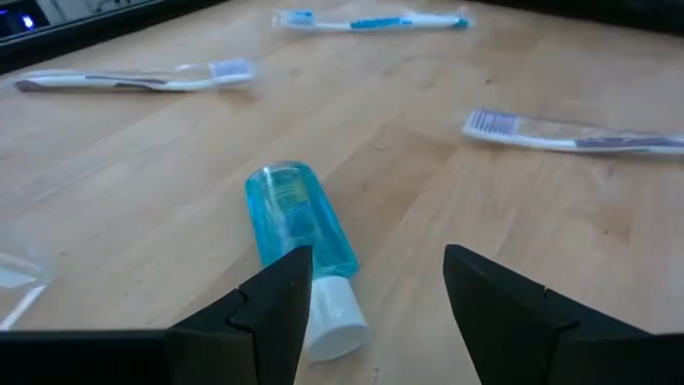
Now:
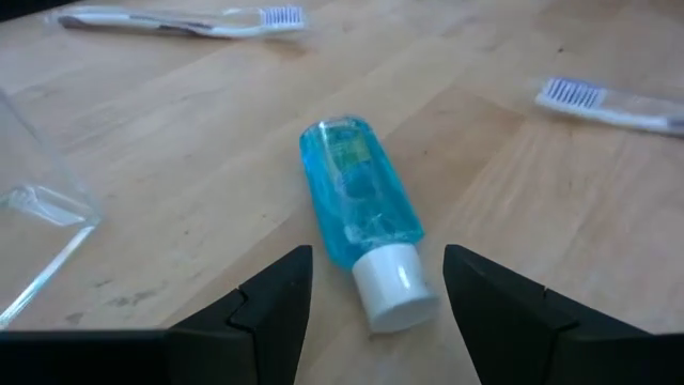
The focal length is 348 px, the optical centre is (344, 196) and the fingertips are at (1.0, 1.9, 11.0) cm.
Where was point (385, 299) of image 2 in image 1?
[317, 329]
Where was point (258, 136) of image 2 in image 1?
[208, 184]
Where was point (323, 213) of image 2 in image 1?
[265, 252]
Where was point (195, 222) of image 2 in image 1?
[145, 273]
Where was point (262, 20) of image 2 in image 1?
[213, 74]
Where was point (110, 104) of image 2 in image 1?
[66, 162]
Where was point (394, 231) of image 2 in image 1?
[327, 265]
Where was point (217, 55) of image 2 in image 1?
[172, 107]
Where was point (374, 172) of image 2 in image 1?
[311, 211]
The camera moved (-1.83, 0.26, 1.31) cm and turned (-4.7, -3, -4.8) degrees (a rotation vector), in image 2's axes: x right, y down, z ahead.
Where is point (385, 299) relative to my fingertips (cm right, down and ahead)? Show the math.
In image 1: (317, 329)
Lens distortion: small
With the camera's turn undone = (317, 329) rotated by (4.7, 3, 4.8) degrees = (326, 295)
Shift in x = 326 − 385 = -59 px
Pixels from centre = 326 − 344 = -18 px
Depth = (focal length × move right − pixels from centre × move ahead) / shift = (348 × (-1.83) − (-18) × 1.31) / (-59) = (-636.84 − (-23.58)) / (-59) = -613.26 / (-59) = 10.4 cm
Right of the camera = (x − centre x) × depth / focal length = (385 − 344) × 10.4 / 348 = 1.2 cm
Down from the camera = (y − centre y) × depth / focal length = (299 − 196) × 10.4 / 348 = 3.1 cm
From the fingertips = (right, down, depth) − fingertips = (1.2, 3.1, 10.4) − (1.0, 1.9, 11.0) = (0.2, 1.2, -0.6) cm
Is that point where the fingertips would close? yes
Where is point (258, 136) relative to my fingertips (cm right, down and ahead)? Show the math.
In image 1: (208, 184)
Lens distortion: small
With the camera's turn undone = (208, 184) rotated by (4.7, 3, 4.8) degrees = (230, 145)
Shift in x = 230 − 258 = -28 px
Pixels from centre = 230 − 344 = -114 px
Depth = (focal length × move right − pixels from centre × move ahead) / shift = (348 × (-1.83) − (-114) × 1.31) / (-28) = (-636.84 − (-149.34)) / (-28) = -487.5 / (-28) = 17.4 cm
Right of the camera = (x − centre x) × depth / focal length = (258 − 344) × 17.4 / 348 = -4.3 cm
Down from the camera = (y − centre y) × depth / focal length = (136 − 196) × 17.4 / 348 = -3.0 cm
From the fingertips = (right, down, depth) − fingertips = (-4.3, -3.0, 17.4) − (1.0, 1.9, 11.0) = (-5.3, -4.9, 6.4) cm
Is that point where the fingertips would close? no
